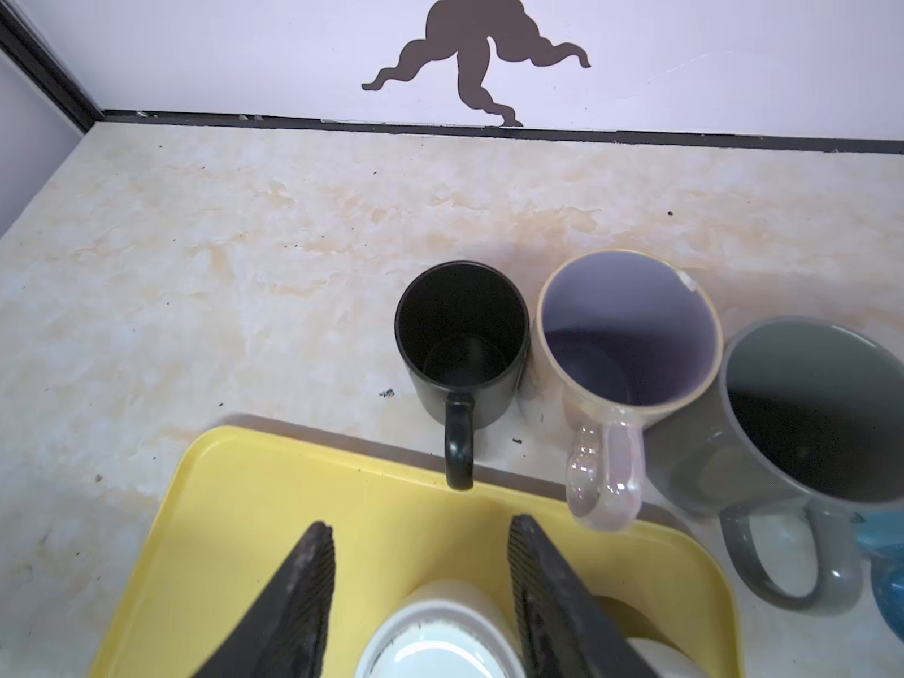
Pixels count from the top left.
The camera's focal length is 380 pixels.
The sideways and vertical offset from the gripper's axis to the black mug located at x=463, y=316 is 1.4 inches right and 1.4 inches down.
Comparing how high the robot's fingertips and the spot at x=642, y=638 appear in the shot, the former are higher.
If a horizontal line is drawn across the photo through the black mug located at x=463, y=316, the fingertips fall below it.
